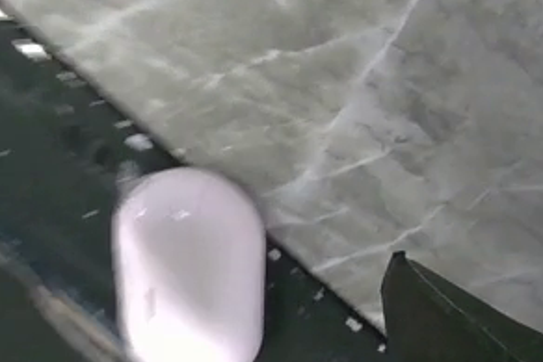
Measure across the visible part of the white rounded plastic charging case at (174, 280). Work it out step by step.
True span ≈ 4.0 cm
Edge pixels: (116, 280), (263, 280)
Span in pixels = 263 − 116 = 147 px
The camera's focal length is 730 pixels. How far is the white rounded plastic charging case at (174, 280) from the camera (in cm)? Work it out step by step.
Depth = focal length × true span ÷ span in pixels = 730 × 4.0 ÷ 147 = 19.9 cm
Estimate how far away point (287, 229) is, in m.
0.202
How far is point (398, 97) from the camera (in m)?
0.177
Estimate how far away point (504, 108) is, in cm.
17.2
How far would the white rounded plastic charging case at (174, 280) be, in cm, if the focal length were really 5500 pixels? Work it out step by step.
Depth = focal length × true span ÷ span in pixels = 5500 × 4.0 ÷ 147 = 149.7 cm
